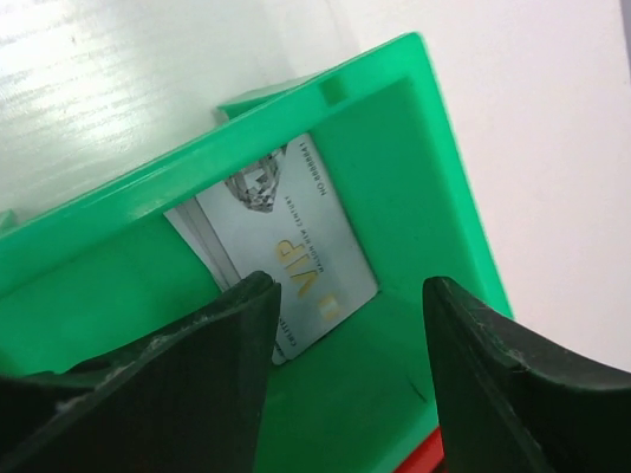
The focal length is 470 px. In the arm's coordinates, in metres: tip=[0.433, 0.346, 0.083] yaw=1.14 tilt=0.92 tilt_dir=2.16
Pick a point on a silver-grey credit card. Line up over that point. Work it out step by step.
Silver-grey credit card: pixel (296, 258)
Going straight down, the gripper lands at: (289, 258)
Error right in the picture ≈ 0.003 m
Error up in the picture ≈ -0.001 m
Picture right, in the arm's axes = (cos(yaw), sin(yaw)) = (cos(1.14), sin(1.14)) = (0.418, 0.909)
Picture up, in the arm's axes = (-sin(yaw), cos(yaw)) = (-0.909, 0.418)
Move = error right × picture right + error up × picture up = 0.003 × (0.418, 0.909) + (-0.001) × (-0.909, 0.418) = (0.002, 0.002) m
New position = tip + move = (0.433, 0.346) + (0.002, 0.002) = (0.435, 0.348) m
Distance to move = √(0.002² + 0.002²) = 0.003 m
Lined up to begin with (within 0.02 m)? 0.003 < 0.02, so yes
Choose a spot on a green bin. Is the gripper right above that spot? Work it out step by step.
Green bin: pixel (446, 214)
Going straight down, the gripper lands at: (289, 258)
Error right in the picture ≈ 0.024 m
Error up in the picture ≈ 0.022 m
Picture right, in the arm's axes = (cos(yaw), sin(yaw)) = (cos(1.14), sin(1.14)) = (0.418, 0.909)
Picture up, in the arm's axes = (-sin(yaw), cos(yaw)) = (-0.909, 0.418)
Move = error right × picture right + error up × picture up = 0.024 × (0.418, 0.909) + 0.022 × (-0.909, 0.418) = (-0.010, 0.031) m
New position = tip + move = (0.433, 0.346) + (-0.010, 0.031) = (0.423, 0.377) m
Distance to move = √((-0.010)² + 0.031²) = 0.033 m
Lined up (within 0.02 m)? 0.033 ≥ 0.02, so no
